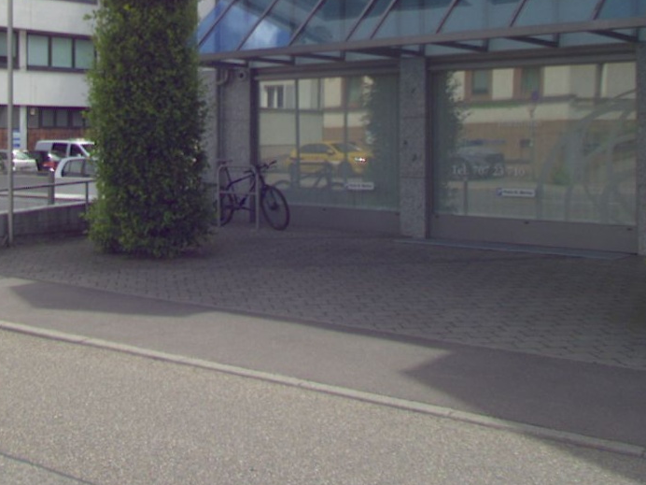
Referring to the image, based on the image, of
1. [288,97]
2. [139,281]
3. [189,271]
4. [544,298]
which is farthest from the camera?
[288,97]

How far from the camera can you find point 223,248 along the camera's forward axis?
1226 centimetres

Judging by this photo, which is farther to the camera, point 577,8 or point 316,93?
point 316,93

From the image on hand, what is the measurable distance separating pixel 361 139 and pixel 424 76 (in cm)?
143

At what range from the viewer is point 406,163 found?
1335 cm

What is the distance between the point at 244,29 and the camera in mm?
14715

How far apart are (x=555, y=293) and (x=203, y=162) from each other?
177 inches

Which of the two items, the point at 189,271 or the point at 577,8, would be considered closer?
the point at 189,271

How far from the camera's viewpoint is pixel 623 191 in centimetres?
1207

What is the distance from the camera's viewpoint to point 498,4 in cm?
1238

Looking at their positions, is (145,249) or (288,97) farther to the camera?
(288,97)

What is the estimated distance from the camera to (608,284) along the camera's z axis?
992cm

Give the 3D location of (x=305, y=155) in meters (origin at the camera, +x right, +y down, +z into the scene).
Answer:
(-0.27, -1.30, 14.59)

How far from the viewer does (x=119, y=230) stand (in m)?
11.2

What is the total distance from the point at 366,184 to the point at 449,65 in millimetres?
2033

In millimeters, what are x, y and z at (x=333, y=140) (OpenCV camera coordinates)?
(146, -1488, 14283)

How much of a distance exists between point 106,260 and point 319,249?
8.92ft

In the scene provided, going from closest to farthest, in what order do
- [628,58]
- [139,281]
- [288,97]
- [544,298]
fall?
[544,298] → [139,281] → [628,58] → [288,97]

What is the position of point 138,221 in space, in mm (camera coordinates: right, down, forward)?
(-2199, -222, 11104)

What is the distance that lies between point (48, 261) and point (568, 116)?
6.70m

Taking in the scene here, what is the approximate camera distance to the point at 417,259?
1147 cm

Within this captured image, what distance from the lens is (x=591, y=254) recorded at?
11880 millimetres

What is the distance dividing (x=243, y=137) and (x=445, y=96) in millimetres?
3322
